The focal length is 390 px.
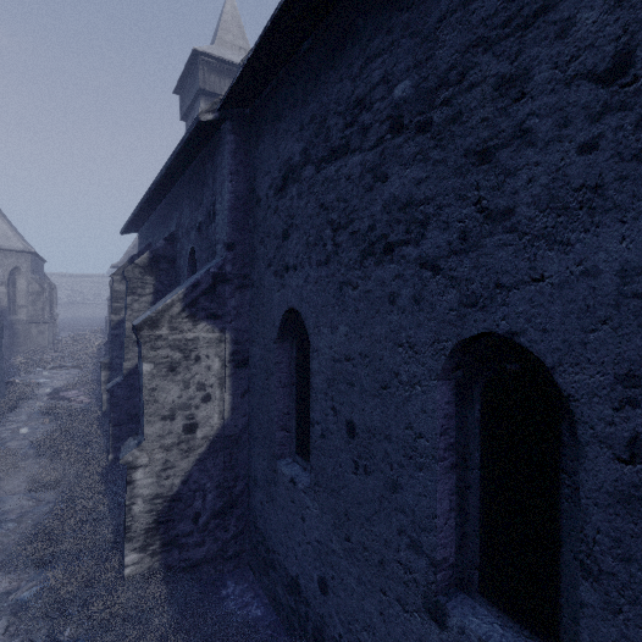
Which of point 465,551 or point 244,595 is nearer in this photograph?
point 465,551

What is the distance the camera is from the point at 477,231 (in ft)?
8.28

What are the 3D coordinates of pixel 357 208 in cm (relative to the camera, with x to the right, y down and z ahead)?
(35, -108, 367)

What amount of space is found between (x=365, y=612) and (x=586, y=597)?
2324 millimetres

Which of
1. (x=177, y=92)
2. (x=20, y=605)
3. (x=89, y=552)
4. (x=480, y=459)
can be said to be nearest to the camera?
(x=480, y=459)

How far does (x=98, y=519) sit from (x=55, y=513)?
2.54 feet

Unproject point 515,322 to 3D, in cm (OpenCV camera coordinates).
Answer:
(117, 0, 232)

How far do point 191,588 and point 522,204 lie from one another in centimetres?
614

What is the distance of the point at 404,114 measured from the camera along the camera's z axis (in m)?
3.07

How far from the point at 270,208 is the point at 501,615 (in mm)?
4902

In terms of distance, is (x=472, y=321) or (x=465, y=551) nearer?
(x=472, y=321)

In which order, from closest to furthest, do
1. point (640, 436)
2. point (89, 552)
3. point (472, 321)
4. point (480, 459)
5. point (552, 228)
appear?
1. point (640, 436)
2. point (552, 228)
3. point (472, 321)
4. point (480, 459)
5. point (89, 552)

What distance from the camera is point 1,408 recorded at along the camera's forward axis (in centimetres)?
1440

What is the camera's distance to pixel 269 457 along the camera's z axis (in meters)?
5.69

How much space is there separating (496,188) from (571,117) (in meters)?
0.52

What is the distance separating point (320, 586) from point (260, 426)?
7.19 feet

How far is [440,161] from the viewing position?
2.77 metres

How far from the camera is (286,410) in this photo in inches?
218

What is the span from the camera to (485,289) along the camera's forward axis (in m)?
2.50

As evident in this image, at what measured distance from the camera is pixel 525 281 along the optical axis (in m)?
2.26

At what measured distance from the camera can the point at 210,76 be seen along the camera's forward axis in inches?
694

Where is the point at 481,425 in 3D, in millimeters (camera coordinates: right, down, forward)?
(1147, 736, 2810)

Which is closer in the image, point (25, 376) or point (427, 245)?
point (427, 245)
